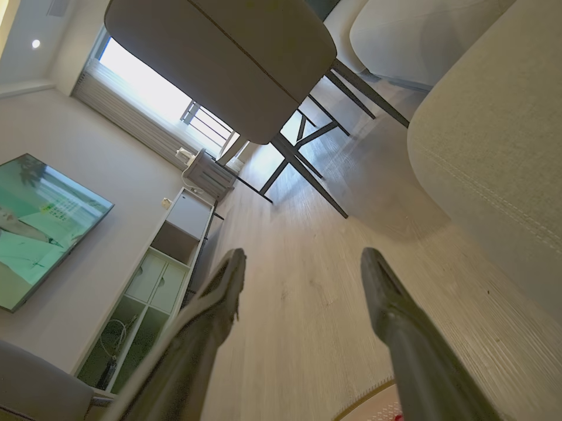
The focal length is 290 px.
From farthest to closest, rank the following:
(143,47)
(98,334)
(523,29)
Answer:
(98,334)
(143,47)
(523,29)

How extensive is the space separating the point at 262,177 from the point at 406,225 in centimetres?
189.9

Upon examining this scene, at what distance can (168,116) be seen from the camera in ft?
12.39

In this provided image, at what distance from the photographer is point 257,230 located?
195.0 cm

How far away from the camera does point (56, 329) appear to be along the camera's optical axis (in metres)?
1.72

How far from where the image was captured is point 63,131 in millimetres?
3061

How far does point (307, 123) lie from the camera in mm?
2151

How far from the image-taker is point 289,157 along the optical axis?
1067mm

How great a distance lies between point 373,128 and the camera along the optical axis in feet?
4.34

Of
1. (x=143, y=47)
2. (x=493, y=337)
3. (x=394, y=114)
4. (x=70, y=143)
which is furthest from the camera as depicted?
(x=70, y=143)

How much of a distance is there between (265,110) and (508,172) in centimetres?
77.6

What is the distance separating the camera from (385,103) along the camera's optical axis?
96.6 centimetres

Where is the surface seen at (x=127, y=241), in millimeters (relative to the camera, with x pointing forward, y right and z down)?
(2527, -1287, 264)

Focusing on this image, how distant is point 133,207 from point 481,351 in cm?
298.2

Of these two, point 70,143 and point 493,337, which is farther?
point 70,143

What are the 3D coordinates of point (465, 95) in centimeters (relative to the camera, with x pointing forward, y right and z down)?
(34.6, 23.3, -14.6)

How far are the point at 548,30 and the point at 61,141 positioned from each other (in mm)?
3633

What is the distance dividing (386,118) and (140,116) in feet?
10.77

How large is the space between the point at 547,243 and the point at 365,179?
3.082ft

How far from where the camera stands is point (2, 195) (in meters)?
2.03

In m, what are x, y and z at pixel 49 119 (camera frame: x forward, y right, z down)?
(3.070, -2.376, -0.938)

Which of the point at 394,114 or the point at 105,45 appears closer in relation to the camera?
the point at 394,114

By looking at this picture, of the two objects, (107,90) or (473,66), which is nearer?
(473,66)
